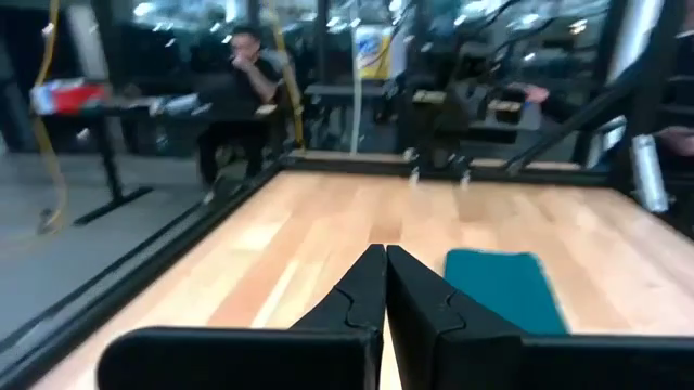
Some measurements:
So how far away from us is the table @ <315, 217> in this picture? Roughly is fine.
Answer: 591 millimetres
So how far away from us is the pale yellow panel @ <374, 49> in this picture? Roughly is fine.
Answer: 1422 millimetres
So how far away from us is the surface at <644, 74> in this picture? Roughly is fine.
Answer: 634 millimetres
So how far away from us is the surface at <503, 258> in this picture? Roughly is fine.
Answer: 474 millimetres
So how far away from us is the surface at <221, 103> in this picture? Roughly is fine.
Answer: 2444 millimetres
